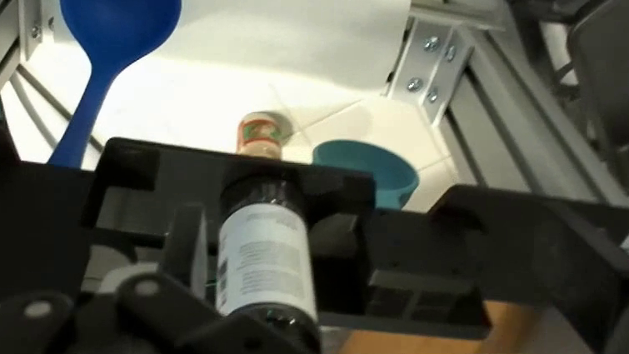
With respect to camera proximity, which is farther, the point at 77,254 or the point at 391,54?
the point at 391,54

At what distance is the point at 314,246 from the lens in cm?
32.5

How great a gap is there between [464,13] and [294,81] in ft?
0.52

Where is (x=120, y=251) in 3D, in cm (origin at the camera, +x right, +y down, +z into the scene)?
(-8.5, 3.3, 26.3)

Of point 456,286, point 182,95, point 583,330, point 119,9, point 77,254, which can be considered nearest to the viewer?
point 583,330

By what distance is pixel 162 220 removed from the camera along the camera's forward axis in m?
0.31

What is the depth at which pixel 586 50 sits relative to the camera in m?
0.57

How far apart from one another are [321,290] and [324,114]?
1.033 feet

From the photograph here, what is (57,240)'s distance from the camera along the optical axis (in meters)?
0.25

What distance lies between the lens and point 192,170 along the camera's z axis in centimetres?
29.6

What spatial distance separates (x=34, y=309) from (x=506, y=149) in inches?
14.35

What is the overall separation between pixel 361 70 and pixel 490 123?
0.410 feet

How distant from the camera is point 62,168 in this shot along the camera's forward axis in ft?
0.95

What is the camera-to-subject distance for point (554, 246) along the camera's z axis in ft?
0.51

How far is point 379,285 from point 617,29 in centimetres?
40.5

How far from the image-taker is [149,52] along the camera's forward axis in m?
0.44

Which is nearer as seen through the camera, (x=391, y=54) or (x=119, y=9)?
(x=119, y=9)

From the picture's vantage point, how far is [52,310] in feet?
0.34

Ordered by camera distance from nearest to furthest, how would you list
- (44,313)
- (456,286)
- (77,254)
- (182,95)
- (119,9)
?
1. (44,313)
2. (77,254)
3. (456,286)
4. (119,9)
5. (182,95)

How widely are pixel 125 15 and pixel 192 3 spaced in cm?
5.6

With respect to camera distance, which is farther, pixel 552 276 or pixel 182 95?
pixel 182 95

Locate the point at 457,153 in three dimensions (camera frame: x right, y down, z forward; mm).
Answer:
(111, -19, 490)

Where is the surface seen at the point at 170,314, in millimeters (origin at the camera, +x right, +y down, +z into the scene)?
(-25, 24, 105)
